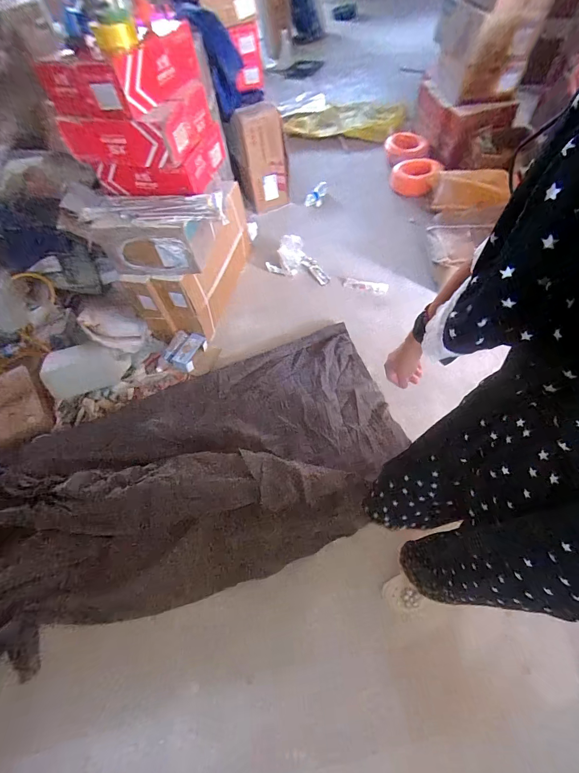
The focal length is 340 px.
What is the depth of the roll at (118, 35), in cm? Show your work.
Edges: (96, 40), (137, 31)
Physical span ≈ 11.7 cm
Span in the image = √((137 - 96)² + (40 - 31)²) = 42 px
Depth = focal length · physical span / span in the image = 340 · 11.7 / 42 = 94.7 cm
